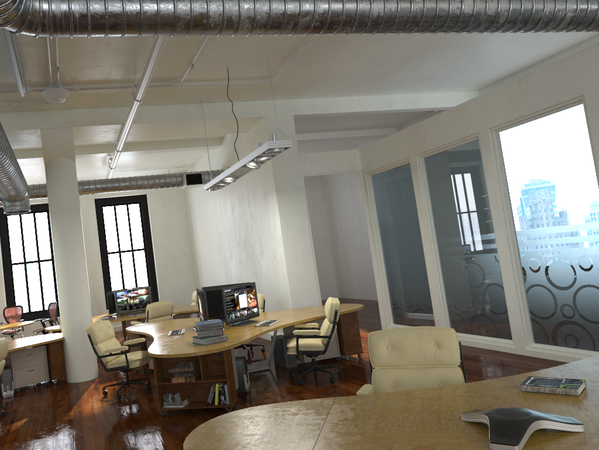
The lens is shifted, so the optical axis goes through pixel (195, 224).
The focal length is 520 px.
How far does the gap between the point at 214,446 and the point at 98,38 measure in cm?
497

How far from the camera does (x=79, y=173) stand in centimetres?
1383

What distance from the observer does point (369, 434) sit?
8.31 ft

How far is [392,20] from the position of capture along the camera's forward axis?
165 inches

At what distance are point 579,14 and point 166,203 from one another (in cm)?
1209

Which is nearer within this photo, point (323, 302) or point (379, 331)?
point (379, 331)

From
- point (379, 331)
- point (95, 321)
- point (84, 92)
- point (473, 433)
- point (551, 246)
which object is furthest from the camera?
point (95, 321)

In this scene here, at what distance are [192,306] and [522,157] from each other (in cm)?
699

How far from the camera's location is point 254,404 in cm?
593

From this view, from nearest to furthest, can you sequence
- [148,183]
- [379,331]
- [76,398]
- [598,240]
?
[379,331]
[598,240]
[76,398]
[148,183]

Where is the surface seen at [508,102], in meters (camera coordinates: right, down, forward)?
(3.89, -1.52, 6.46)

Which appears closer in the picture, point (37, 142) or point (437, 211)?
point (437, 211)

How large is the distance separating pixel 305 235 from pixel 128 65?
4344 mm

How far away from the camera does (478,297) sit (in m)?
7.36

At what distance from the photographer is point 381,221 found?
9414 mm

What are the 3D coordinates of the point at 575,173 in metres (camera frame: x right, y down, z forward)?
(4.25, -0.57, 5.80)

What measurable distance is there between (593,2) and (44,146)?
7195 mm

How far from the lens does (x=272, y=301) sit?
9.93m

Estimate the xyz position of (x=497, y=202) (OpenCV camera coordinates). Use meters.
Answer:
(3.94, -0.29, 6.78)

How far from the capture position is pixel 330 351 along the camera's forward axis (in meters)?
7.56

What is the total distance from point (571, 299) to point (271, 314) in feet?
12.5

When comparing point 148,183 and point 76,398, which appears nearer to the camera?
point 76,398

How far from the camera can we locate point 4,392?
26.2 ft
